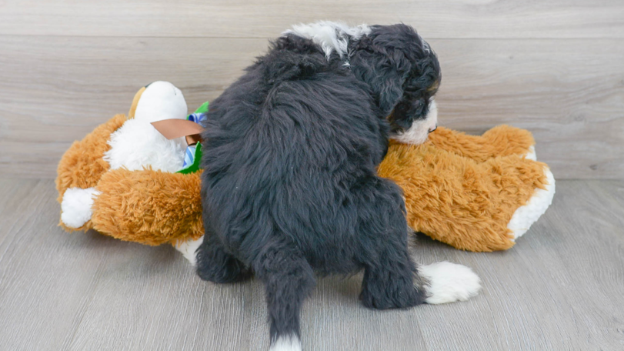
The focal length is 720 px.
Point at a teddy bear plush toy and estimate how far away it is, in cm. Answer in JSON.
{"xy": [171, 205], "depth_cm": 66.2}
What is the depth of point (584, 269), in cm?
69.7
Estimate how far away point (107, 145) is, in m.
0.733
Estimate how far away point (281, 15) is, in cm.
80.3
